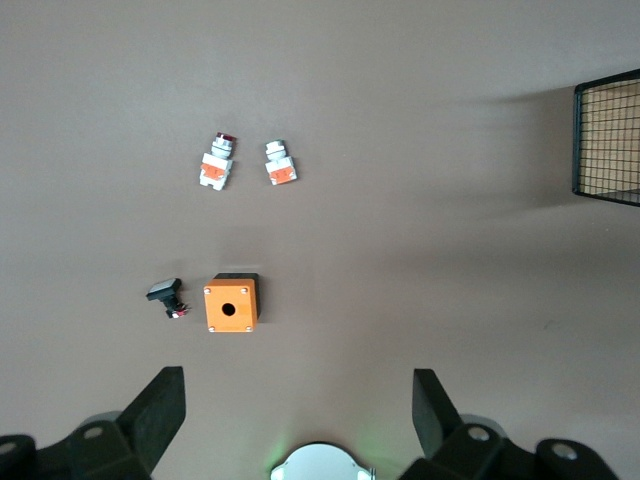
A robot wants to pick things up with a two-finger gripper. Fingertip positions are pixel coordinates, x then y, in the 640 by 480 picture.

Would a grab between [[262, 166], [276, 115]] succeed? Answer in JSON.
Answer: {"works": false, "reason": "slips"}

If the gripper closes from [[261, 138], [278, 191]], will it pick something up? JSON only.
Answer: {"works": true}

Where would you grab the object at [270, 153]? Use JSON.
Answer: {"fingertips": [[262, 167], [298, 156]]}

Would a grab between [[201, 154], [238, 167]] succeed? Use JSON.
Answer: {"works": true}

